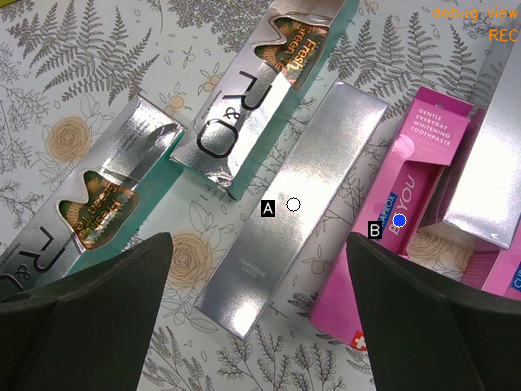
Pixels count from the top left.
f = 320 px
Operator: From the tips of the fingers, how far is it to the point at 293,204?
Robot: Distance is 2.0in.
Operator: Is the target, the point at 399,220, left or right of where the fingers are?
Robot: Right!
